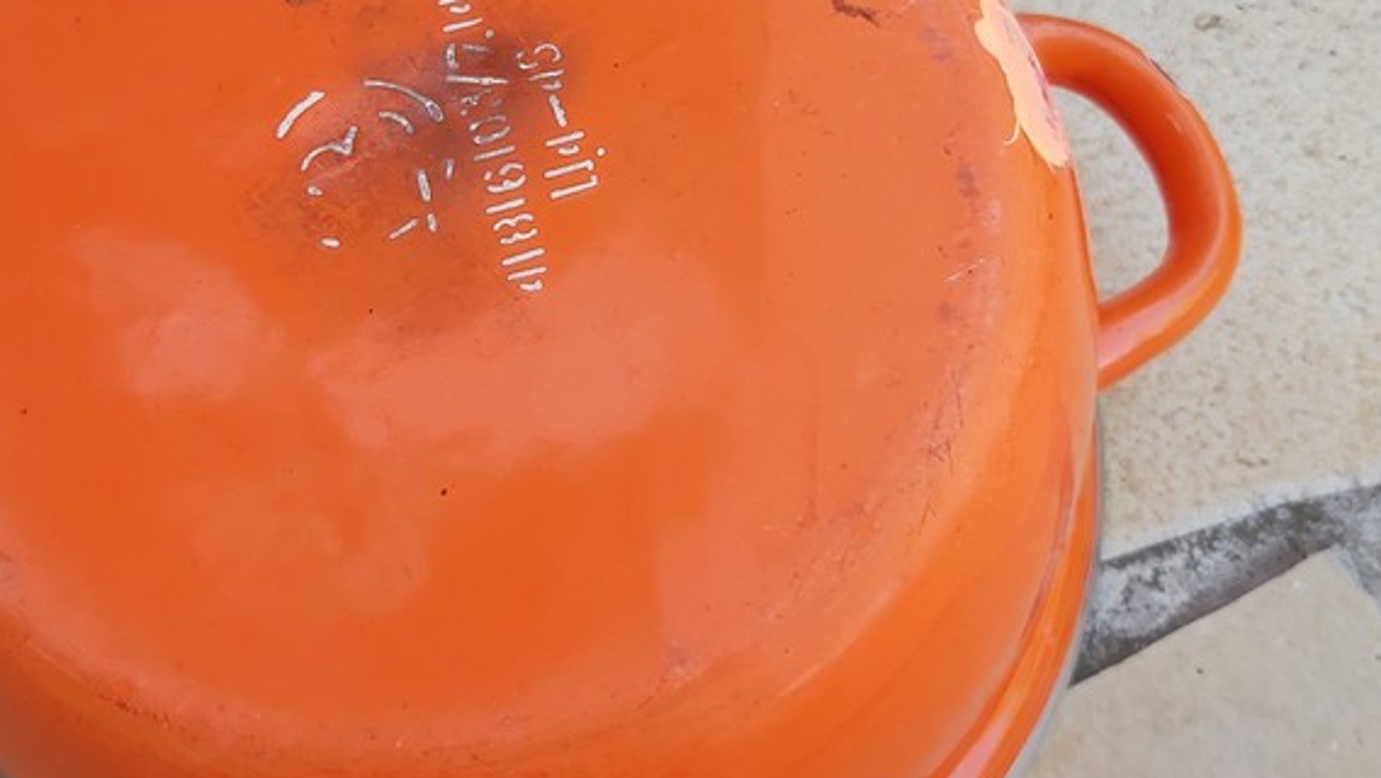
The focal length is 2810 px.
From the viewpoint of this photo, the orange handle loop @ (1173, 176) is 50.8 centimetres away.
